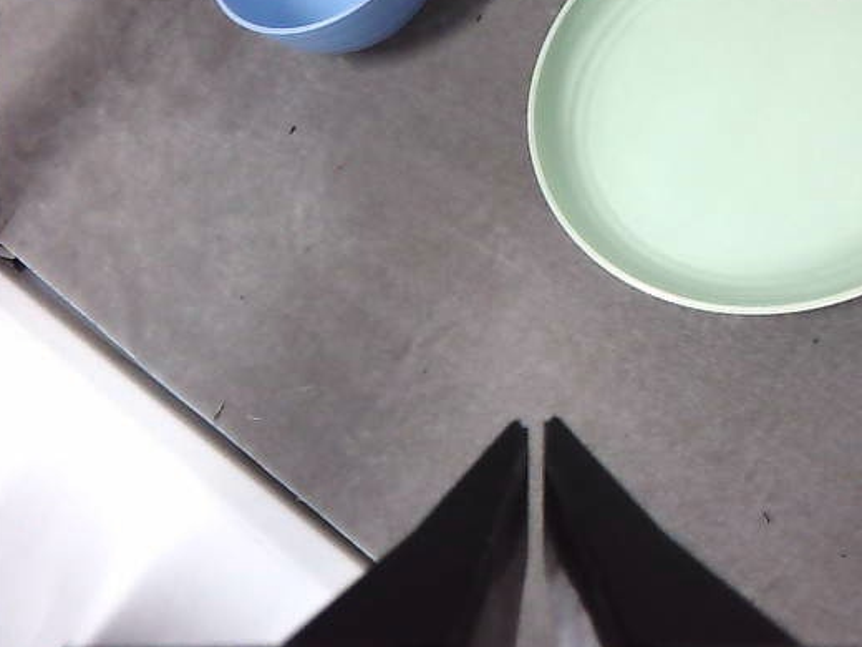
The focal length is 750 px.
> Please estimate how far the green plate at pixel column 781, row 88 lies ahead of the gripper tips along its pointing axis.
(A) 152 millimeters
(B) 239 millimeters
B
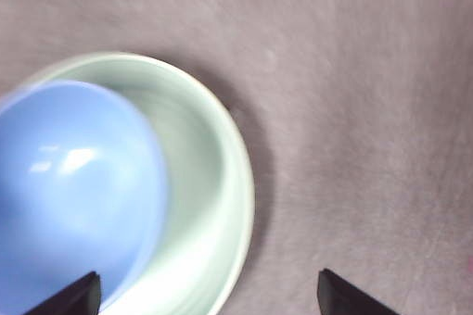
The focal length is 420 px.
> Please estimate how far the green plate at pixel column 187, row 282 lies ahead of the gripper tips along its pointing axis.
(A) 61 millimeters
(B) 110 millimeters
B
